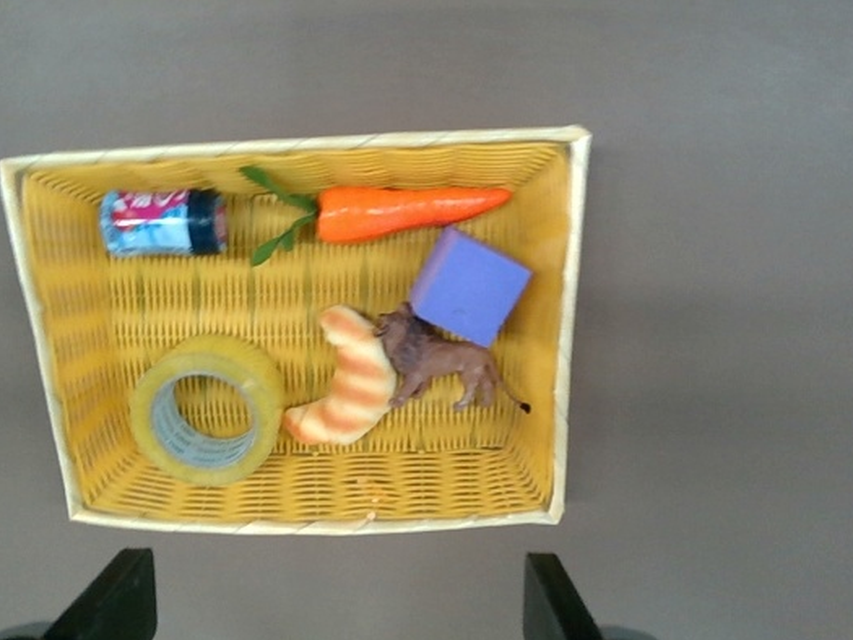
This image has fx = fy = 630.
Query: If someone blew on the tape from the side facing away from the middle of the photo, which way would it drift in the image, right or left?
Result: right
Query: If the striped croissant toy got shoved away from the tape, would it move to the right from the camera's view?
Result: yes
